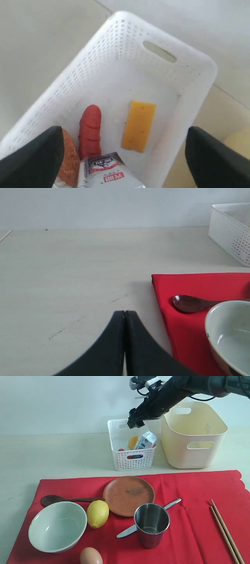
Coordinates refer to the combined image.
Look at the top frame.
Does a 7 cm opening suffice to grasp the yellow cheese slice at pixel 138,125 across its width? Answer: yes
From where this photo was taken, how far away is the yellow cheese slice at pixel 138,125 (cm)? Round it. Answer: The distance between the lens and the yellow cheese slice at pixel 138,125 is 25 cm.
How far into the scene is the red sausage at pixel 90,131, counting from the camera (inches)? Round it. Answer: The estimated depth of the red sausage at pixel 90,131 from the camera is 10 in.
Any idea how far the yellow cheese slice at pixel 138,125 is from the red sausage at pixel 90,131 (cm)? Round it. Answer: Measured in 3D, the distance from the yellow cheese slice at pixel 138,125 to the red sausage at pixel 90,131 is 6 cm.
